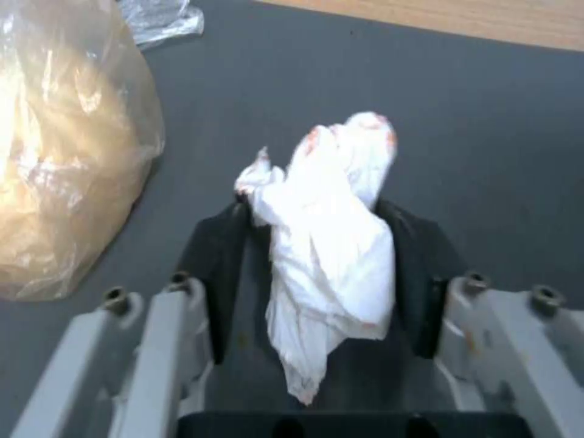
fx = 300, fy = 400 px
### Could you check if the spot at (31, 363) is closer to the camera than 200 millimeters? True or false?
True

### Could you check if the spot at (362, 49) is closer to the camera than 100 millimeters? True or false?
False

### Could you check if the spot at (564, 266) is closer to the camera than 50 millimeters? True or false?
False

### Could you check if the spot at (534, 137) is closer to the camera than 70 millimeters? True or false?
False

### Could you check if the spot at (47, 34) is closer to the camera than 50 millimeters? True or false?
False

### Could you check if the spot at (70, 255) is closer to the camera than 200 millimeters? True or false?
True

